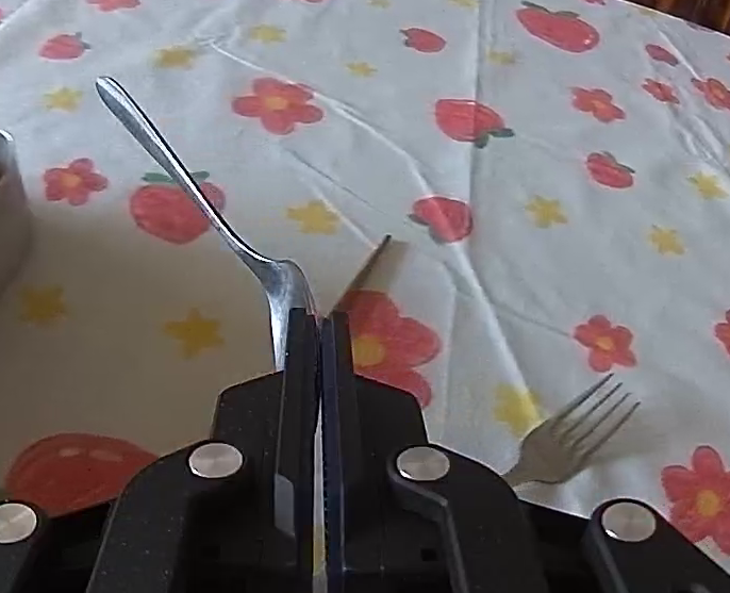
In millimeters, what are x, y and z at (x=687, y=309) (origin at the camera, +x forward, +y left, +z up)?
(343, -184, -14)

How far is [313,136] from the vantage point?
382 millimetres

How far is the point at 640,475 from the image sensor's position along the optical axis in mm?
277

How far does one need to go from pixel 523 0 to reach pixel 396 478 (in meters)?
0.571

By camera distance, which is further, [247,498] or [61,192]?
[61,192]

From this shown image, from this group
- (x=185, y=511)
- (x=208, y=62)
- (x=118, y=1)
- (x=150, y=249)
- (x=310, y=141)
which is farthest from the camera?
(x=118, y=1)

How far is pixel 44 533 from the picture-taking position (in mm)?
69

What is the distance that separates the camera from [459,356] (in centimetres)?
30.3

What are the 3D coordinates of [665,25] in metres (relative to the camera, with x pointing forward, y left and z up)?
(0.584, -0.317, 0.264)

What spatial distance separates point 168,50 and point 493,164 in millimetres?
234

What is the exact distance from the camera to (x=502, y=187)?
0.381 meters

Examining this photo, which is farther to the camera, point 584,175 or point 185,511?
point 584,175

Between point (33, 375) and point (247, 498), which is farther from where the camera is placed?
point (33, 375)

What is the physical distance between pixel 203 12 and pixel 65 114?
15.5 cm

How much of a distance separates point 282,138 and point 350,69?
9.3cm

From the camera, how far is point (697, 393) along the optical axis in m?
0.308

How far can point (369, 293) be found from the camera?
1.043ft

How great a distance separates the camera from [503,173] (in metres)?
0.390

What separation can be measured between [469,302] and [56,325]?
19.7cm

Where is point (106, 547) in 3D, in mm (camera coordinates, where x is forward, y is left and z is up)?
(67, 28, -30)

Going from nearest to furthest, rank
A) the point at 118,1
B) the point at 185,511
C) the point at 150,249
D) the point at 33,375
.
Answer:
the point at 185,511, the point at 33,375, the point at 150,249, the point at 118,1

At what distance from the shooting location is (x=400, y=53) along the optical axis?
456mm

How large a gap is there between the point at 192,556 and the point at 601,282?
12.42 inches
